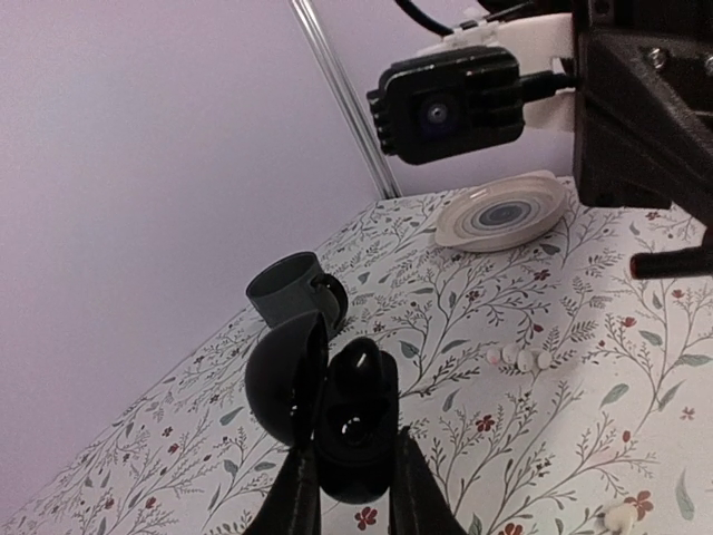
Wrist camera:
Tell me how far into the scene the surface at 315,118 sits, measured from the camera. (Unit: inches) 28.3 in
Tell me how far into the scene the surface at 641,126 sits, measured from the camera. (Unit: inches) 3.2 in
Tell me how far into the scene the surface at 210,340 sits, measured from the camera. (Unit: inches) 22.2 in
